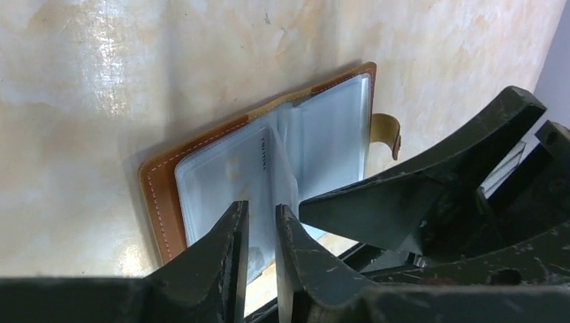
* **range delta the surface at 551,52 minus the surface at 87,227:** 19.1 inches
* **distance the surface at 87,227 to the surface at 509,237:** 6.8 inches
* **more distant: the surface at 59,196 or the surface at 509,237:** The surface at 509,237
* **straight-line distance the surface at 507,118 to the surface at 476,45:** 9.1 inches
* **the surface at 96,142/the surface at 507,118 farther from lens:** The surface at 507,118
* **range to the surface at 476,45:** 14.5 inches
